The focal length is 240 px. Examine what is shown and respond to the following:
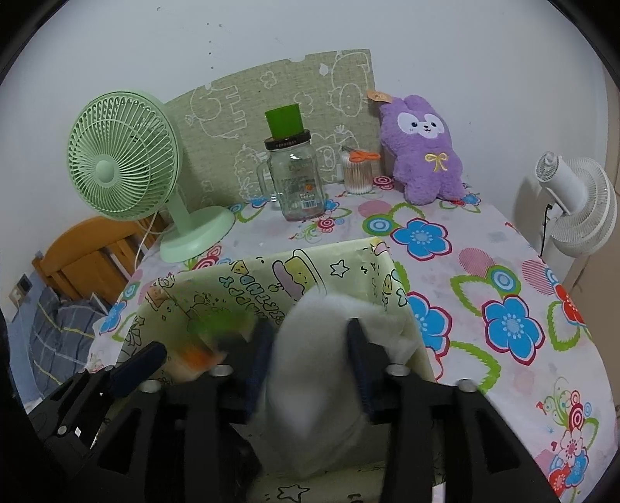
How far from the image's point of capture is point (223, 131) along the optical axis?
0.409m

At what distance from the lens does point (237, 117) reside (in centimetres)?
39.3

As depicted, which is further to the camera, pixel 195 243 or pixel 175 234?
pixel 175 234

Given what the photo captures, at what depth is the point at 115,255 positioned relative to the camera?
56.4 cm

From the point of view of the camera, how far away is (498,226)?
0.276 m

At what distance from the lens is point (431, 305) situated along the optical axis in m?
0.216

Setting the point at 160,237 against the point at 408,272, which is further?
the point at 160,237

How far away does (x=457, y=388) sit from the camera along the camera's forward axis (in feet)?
0.211

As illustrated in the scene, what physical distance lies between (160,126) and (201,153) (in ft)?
0.729

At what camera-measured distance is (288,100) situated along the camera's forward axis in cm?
37.6

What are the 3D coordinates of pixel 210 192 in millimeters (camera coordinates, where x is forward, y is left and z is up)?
(496, 222, 165)

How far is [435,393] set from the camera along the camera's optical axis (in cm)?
6.7

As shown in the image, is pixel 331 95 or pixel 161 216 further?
pixel 161 216

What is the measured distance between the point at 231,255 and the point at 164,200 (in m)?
0.140

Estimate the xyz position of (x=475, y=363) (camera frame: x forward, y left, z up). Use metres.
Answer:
(0.158, -0.147, -0.086)

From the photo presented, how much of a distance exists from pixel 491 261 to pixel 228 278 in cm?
29.7

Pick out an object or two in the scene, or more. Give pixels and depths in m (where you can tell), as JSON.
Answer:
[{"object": "white fan", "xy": [577, 201]}, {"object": "glass jar", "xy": [296, 178]}, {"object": "green desk fan", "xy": [124, 163], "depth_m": 0.224}, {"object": "cotton-swab cup", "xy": [358, 174], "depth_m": 0.399}, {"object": "purple plush bunny", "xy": [424, 151], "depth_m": 0.321}, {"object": "pale yellow cartoon-print fabric bin", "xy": [271, 271], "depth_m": 0.170}]

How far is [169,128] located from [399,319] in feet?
1.074
